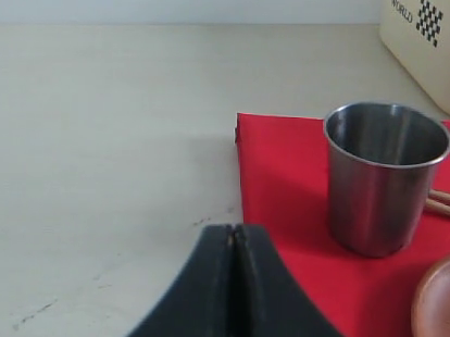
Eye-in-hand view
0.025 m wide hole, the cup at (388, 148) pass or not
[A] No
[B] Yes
[A]

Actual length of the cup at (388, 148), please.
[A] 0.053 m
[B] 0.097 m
[B]

